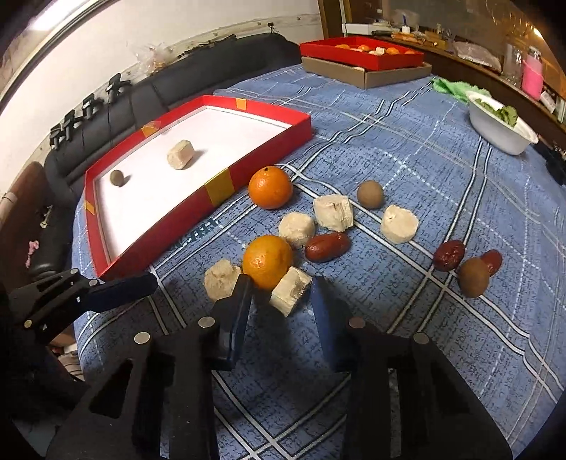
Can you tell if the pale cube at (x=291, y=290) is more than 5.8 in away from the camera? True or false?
false
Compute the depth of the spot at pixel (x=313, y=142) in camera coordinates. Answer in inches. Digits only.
8.9
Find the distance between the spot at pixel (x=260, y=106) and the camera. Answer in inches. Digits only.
10.4
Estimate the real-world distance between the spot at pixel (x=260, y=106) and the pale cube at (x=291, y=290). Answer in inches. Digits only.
10.0
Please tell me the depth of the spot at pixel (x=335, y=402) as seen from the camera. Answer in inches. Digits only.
3.4
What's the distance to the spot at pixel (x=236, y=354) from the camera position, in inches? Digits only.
2.8
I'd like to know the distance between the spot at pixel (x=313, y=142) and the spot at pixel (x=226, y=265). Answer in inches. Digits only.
6.6
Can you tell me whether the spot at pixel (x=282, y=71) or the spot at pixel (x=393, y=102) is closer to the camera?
spot at pixel (x=393, y=102)
